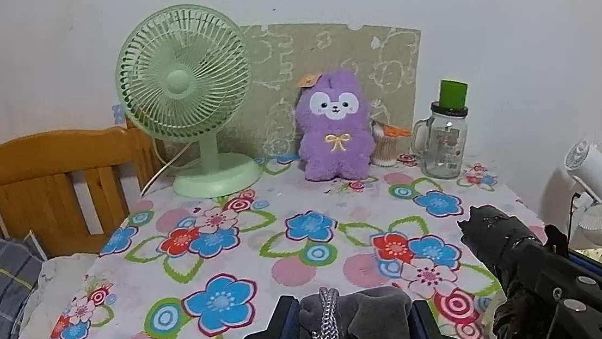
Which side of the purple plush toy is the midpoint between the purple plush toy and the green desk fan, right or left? left
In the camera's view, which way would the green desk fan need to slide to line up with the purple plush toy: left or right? right
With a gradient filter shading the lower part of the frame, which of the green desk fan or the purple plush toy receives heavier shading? the purple plush toy
